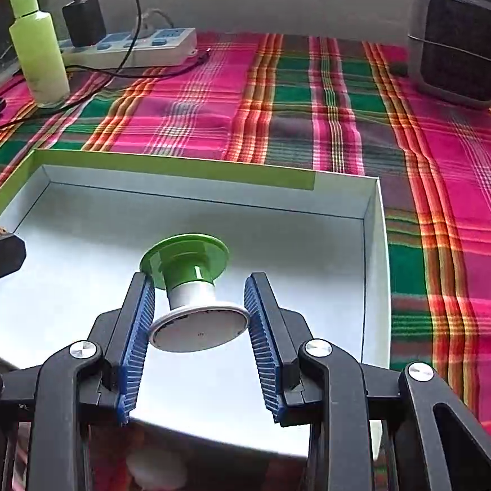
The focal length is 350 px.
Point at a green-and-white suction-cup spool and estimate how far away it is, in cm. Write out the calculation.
Position in the image: (184, 264)
Opposite edges: (187, 233), (202, 350)
Apparent span = √((202 − 187)² + (350 − 233)²) = 118 px
Actual span ≈ 4.1 cm
Depth = focal length × actual span / apparent span = 350 × 4.1 / 118 = 12.2 cm
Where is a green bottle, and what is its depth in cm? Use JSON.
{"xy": [34, 35], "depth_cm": 31.3}
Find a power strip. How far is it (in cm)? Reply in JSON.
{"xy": [165, 45], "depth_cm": 38.7}
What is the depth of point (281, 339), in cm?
8.1
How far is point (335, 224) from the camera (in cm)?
20.0
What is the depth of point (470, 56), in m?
0.240
